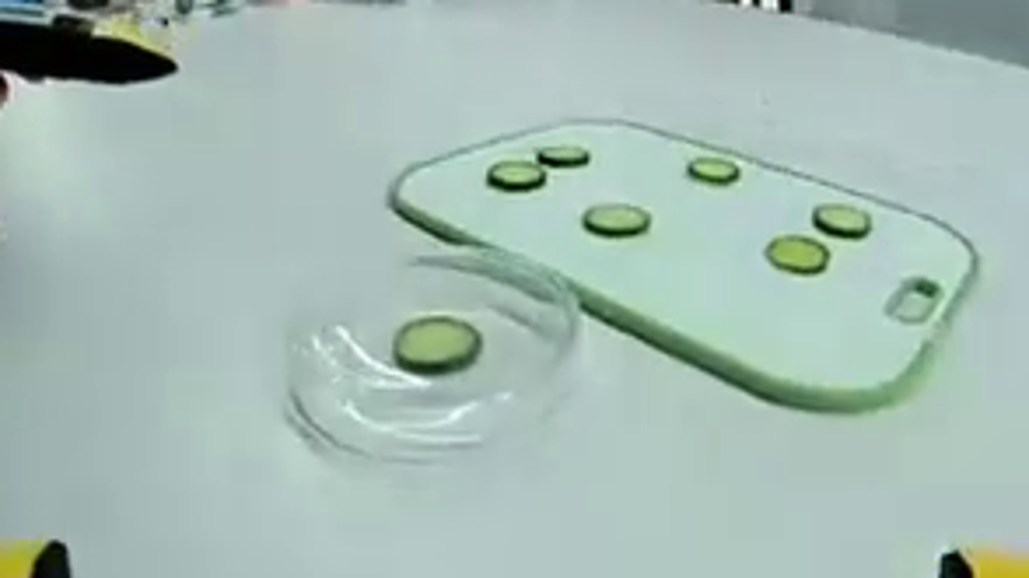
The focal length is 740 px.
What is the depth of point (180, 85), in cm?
65.5
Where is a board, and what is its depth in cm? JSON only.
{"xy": [841, 334], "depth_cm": 26.9}
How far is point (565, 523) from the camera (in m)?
0.196
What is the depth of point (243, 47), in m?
0.811
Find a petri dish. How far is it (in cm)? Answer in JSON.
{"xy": [383, 387], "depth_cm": 25.3}
